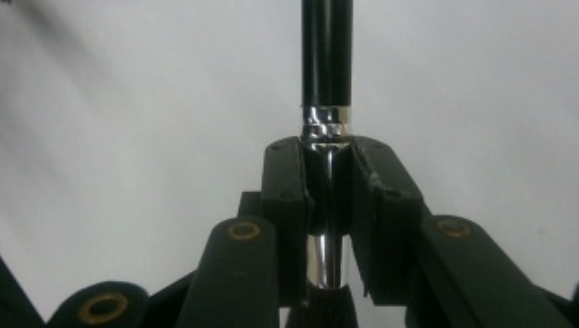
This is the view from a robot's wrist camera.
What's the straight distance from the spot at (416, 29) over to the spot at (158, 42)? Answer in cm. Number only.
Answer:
13.2
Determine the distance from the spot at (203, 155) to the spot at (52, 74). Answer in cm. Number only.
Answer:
11.6
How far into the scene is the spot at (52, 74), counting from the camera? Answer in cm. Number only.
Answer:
23.8
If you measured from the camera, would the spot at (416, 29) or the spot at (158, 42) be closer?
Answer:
spot at (416, 29)
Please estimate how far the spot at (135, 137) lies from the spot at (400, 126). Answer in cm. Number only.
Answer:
14.1
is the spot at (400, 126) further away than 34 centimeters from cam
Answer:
no
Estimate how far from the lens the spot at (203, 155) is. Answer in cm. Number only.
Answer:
20.0
